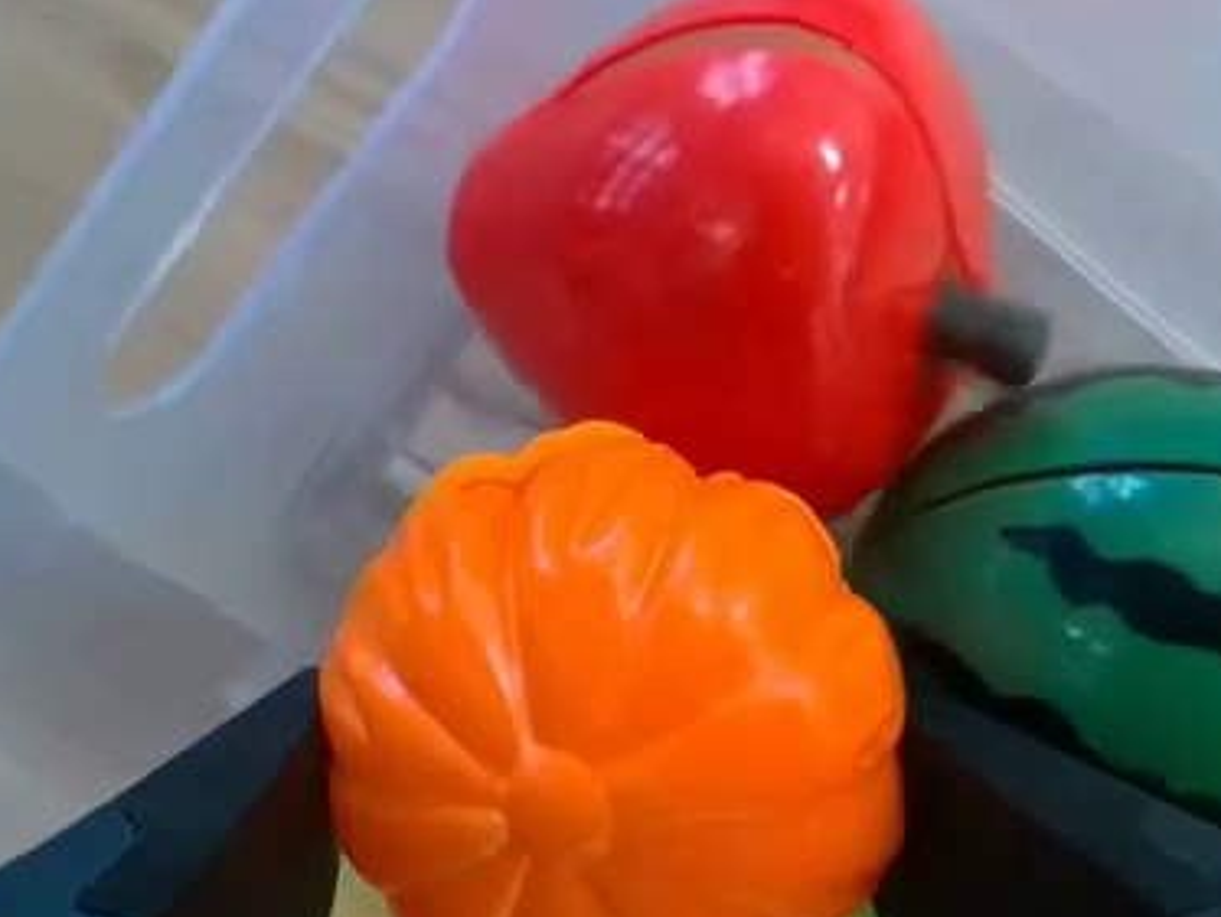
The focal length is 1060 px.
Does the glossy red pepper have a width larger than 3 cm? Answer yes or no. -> yes
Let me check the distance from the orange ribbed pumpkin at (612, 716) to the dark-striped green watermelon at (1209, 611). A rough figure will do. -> The distance is about 5 cm.
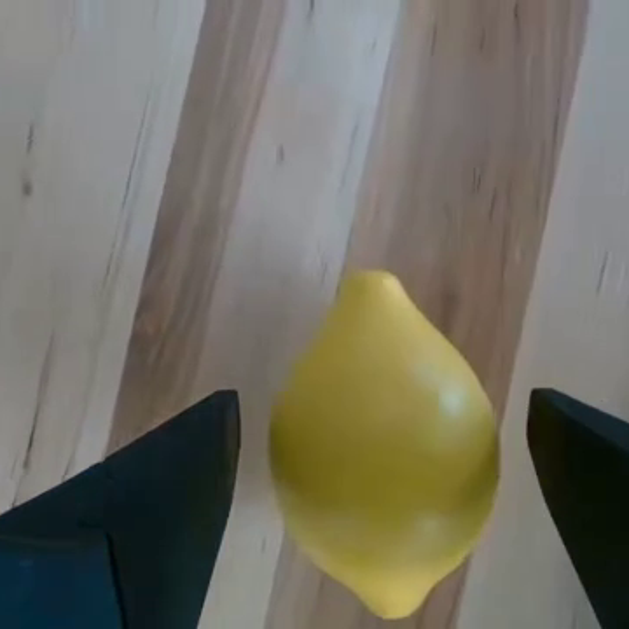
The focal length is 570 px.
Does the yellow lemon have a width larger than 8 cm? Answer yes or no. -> no
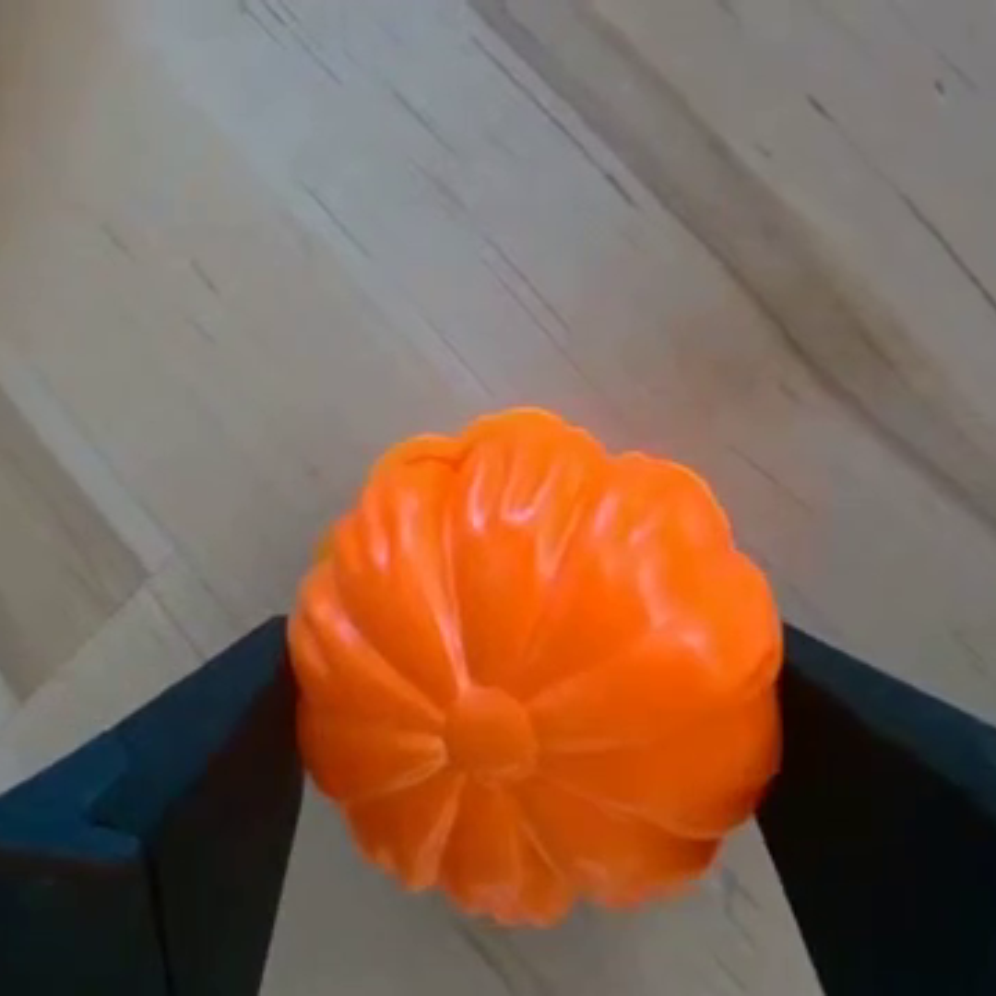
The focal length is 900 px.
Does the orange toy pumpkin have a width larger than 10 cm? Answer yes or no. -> no
